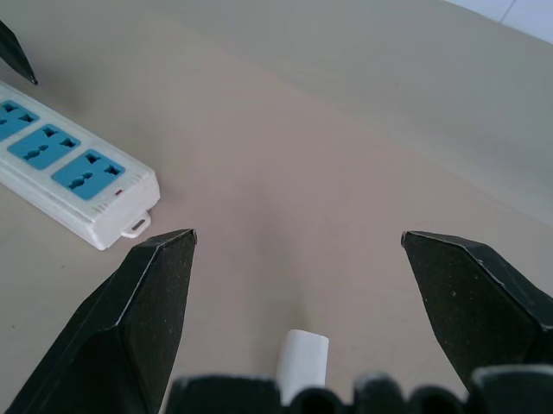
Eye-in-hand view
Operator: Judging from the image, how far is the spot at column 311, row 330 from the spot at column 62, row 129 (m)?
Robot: About 0.221 m.
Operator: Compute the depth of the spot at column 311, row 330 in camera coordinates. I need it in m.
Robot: It's 0.205 m away.
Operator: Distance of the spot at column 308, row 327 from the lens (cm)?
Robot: I'd say 20.6 cm.
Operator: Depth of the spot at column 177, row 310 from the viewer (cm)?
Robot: About 8.6 cm from the camera.
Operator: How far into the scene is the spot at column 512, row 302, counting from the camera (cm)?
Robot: Looks like 6.1 cm.
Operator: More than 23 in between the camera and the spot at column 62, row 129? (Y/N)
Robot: N
